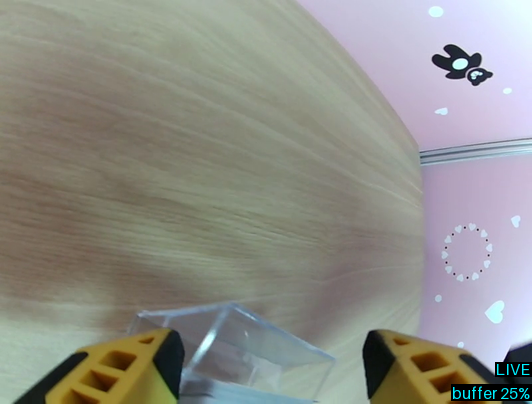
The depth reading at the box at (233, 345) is 18 centimetres.
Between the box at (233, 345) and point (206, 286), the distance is 5 centimetres.
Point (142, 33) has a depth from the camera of 14 centimetres.
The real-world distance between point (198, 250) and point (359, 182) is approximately 25 centimetres.
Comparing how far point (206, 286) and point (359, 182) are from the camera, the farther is point (359, 182).
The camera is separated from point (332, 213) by 28 centimetres.
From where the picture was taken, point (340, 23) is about 31 centimetres away.
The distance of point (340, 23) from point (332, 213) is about 27 centimetres.
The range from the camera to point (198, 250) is 16 centimetres.
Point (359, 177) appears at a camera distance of 34 centimetres.
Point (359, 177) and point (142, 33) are 29 centimetres apart.
